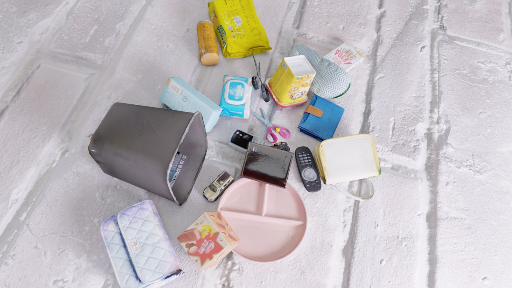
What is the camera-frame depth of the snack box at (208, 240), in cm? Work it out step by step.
Edge pixels: (187, 255), (229, 224)
Actual span parallel to the image plane ≈ 11.8 cm
Span in the image = √((229 - 187)² + (255 - 224)²) = 52 px
Focal length ≈ 370 px
Distance from the camera = focal length · actual span / span in the image = 370 · 11.8 / 52 = 84.0 cm
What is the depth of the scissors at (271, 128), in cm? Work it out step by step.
Edge pixels: (252, 112), (286, 139)
Actual span parallel to the image plane ≈ 12.5 cm
Span in the image = √((286 - 252)² + (139 - 112)²) = 43 px
Distance from the camera = focal length · actual span / span in the image = 370 · 12.5 / 43 = 107.6 cm
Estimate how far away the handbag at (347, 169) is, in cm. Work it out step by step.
Edge pixels: (317, 167), (380, 167)
Actual span parallel to the image plane ≈ 17.1 cm
Span in the image = 380 - 317 = 63 px
Distance from the camera = focal length · actual span / span in the image = 370 · 17.1 / 63 = 100.4 cm
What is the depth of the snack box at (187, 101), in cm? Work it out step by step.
Edge pixels: (165, 85), (217, 122)
Actual span parallel to the image plane ≈ 17.9 cm
Span in the image = √((217 - 165)² + (122 - 85)²) = 64 px
Distance from the camera = focal length · actual span / span in the image = 370 · 17.9 / 64 = 103.5 cm
